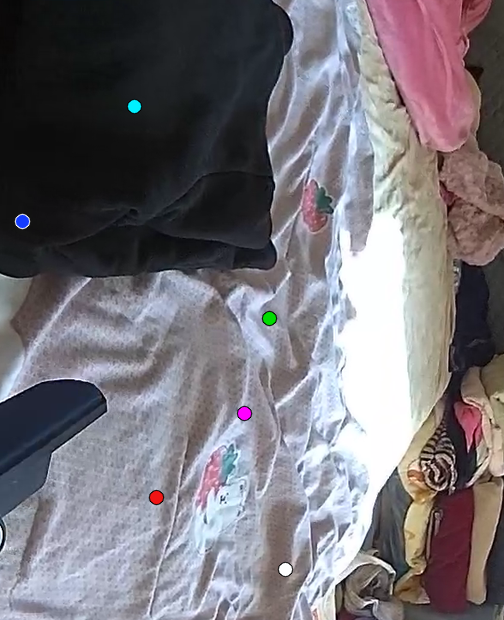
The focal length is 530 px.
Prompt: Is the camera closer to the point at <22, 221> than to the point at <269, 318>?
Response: yes

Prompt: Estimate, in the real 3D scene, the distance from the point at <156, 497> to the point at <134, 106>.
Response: 24.0 cm

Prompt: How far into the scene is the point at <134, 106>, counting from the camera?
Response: 22.4 cm

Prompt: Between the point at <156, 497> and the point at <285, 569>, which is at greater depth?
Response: the point at <285, 569>

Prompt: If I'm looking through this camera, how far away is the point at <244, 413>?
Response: 42.5 cm

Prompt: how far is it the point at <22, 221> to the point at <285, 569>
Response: 43.3 cm

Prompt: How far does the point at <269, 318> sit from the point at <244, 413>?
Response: 9.4 cm

